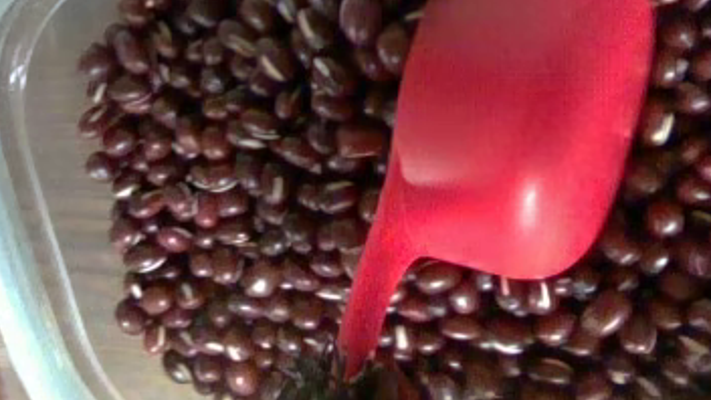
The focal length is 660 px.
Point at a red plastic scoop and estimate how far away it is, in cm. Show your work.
Pixel: (520, 102)
Opposite edges: (391, 141), (613, 196)
Size in pixels = √((613 − 391)² + (196 − 141)²) = 229 px
Actual size ≈ 3.6 cm
Distance = focal length × actual size ÷ size in pixels = 660 × 3.6 ÷ 229 = 10.4 cm
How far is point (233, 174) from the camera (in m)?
0.121
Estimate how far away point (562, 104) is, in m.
0.096
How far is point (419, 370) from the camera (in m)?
0.125
